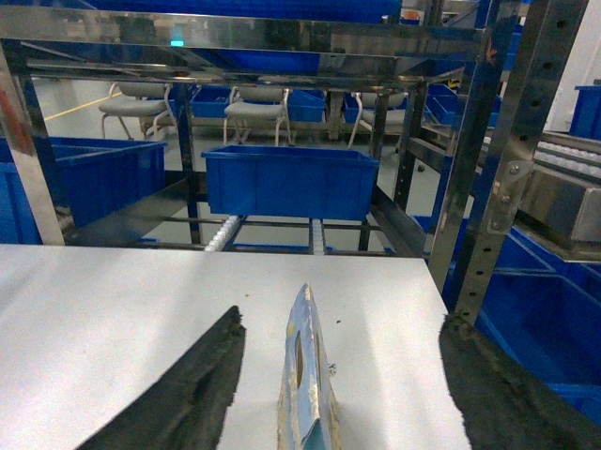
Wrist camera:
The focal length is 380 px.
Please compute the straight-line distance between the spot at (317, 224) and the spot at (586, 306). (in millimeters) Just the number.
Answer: 734
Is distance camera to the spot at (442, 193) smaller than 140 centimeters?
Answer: yep
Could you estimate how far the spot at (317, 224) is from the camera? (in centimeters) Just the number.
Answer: 100
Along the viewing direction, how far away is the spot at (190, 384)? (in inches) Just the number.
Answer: 3
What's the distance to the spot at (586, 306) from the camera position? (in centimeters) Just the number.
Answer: 97
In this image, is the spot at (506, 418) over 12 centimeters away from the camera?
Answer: nope
